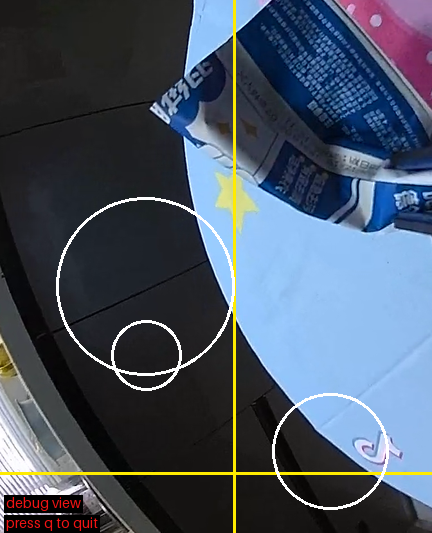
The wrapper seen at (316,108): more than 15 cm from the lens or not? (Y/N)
N.
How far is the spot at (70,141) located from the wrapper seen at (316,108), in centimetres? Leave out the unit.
63.1
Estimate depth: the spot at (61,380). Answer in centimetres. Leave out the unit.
65.1
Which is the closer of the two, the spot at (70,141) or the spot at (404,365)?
spot at (404,365)
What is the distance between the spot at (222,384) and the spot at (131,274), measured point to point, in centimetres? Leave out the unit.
29.9
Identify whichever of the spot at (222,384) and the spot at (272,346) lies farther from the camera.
spot at (222,384)
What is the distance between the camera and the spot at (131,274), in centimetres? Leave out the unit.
72.3
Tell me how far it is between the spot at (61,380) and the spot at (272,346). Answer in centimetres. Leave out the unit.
45.9
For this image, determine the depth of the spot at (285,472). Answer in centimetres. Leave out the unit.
90.7
